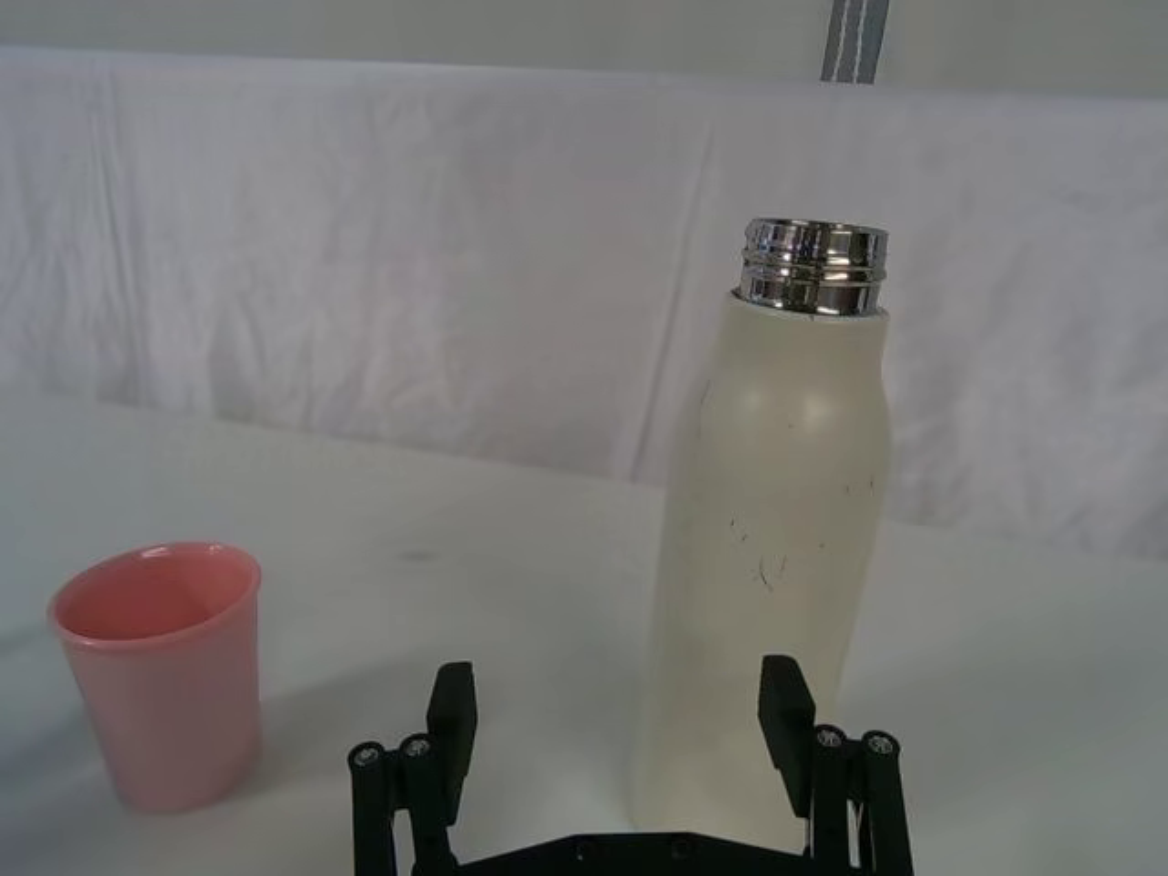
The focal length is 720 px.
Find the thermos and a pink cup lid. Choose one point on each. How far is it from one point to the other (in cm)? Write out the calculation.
Thermos: pixel (771, 557), depth ≈ 20.5 cm
Pink cup lid: pixel (163, 667), depth ≈ 23.8 cm
Offset in the image plane ≈ 19.9 cm
Depth offset = 23.8 - 20.5 = 3.3 cm
Straight-line distance = √(offset in the image plane² + depth offset²) = √(19.9² + 3.3²) = 20.2 cm
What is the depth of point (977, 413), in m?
0.567
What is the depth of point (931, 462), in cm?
58.7
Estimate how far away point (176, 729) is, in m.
0.251
